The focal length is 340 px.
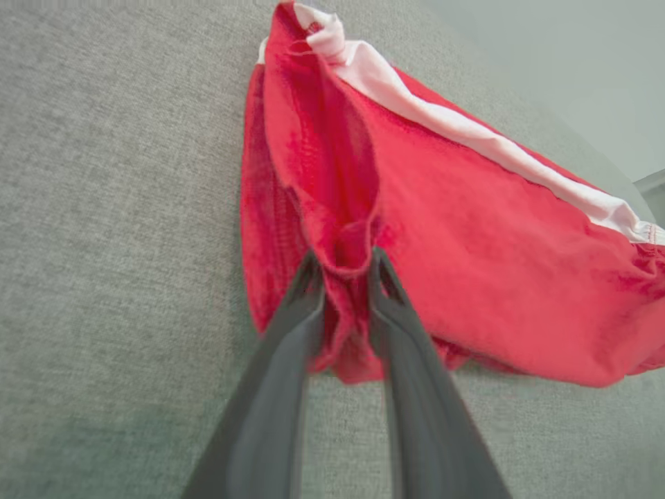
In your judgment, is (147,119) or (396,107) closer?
(147,119)

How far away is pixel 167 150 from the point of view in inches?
4.66

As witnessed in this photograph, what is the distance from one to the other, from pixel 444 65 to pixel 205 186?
228 millimetres

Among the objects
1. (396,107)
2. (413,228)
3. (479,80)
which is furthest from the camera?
(479,80)

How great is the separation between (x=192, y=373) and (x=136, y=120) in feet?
0.289

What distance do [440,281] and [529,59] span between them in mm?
740

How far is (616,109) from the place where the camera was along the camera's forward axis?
75.2 centimetres

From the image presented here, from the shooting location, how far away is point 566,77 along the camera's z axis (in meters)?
0.686

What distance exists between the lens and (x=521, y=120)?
30.7 cm

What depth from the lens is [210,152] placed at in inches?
4.99

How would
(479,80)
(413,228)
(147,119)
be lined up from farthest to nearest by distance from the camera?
(479,80) > (413,228) > (147,119)

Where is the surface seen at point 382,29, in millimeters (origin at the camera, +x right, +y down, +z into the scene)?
(35, -155, 229)

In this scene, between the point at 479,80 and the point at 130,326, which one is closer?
the point at 130,326

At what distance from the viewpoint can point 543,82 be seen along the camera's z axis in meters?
0.698

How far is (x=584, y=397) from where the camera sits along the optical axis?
0.678ft

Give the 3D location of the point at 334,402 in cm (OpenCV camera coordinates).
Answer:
(0.1, 5.6, 12.5)

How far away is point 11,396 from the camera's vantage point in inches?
3.26

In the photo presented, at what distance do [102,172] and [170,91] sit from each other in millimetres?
43

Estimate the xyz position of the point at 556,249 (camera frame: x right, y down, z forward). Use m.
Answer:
(0.133, 0.000, 0.195)

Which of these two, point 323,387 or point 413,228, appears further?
point 413,228

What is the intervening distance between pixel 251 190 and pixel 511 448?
6.78 inches

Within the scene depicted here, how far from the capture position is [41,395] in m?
0.086
